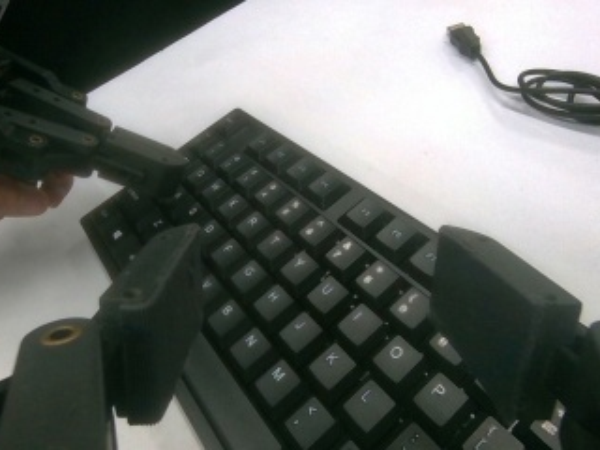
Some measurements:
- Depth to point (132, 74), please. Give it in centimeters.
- 39.4 centimeters
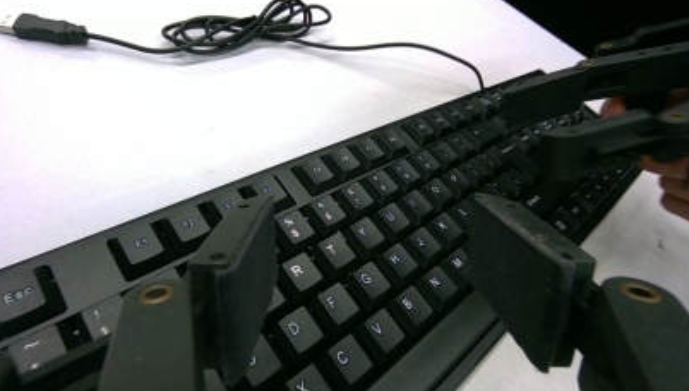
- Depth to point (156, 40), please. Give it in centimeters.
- 25.0 centimeters
